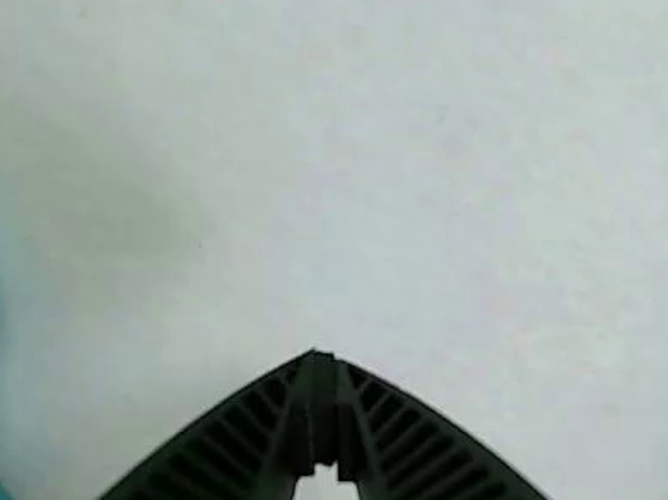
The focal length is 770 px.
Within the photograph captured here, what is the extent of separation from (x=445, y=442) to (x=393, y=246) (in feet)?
0.213

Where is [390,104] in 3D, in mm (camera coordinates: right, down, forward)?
(11, -29, 152)

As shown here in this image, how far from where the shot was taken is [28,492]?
19.2 centimetres

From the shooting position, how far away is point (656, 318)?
0.543 feet

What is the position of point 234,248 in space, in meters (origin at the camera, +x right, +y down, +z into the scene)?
(-0.021, 0.000, 0.165)

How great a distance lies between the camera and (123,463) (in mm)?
187

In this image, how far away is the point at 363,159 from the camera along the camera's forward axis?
15.6 centimetres

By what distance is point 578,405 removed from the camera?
0.174 m

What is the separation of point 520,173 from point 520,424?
61 mm

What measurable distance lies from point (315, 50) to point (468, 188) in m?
0.041

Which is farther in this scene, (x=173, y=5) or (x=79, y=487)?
(x=79, y=487)

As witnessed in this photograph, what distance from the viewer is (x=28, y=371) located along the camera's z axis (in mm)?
178

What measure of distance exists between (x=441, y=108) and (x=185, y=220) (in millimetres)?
58

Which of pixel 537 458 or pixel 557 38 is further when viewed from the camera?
pixel 537 458

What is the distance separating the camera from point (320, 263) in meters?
0.165

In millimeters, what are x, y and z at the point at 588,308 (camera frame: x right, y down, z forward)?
(56, 13, 165)

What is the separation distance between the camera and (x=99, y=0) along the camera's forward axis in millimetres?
148

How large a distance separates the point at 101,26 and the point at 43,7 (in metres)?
0.011

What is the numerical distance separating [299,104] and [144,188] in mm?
37

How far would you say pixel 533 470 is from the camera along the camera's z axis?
0.182 m
